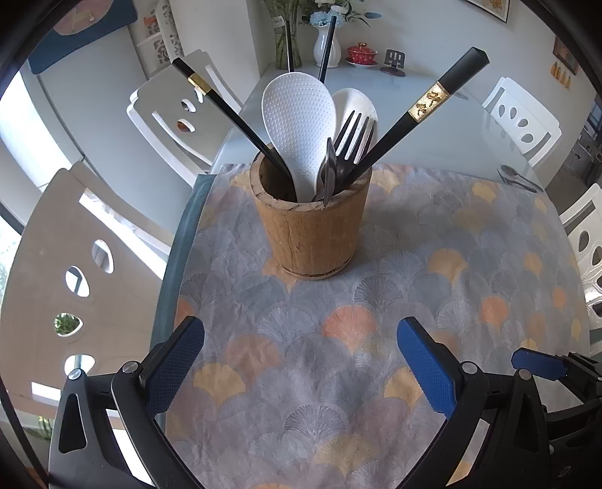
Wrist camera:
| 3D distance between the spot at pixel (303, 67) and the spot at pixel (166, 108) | 51 centimeters. |
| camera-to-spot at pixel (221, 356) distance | 21 centimeters. |
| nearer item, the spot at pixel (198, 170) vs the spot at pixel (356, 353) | The spot at pixel (356, 353). |
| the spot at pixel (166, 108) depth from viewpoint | 35 centimeters. |
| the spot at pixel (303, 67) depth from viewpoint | 61 centimeters. |
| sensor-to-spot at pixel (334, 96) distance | 14 centimeters. |
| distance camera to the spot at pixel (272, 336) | 22 centimeters. |
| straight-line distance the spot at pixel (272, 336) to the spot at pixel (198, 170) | 38 centimeters. |
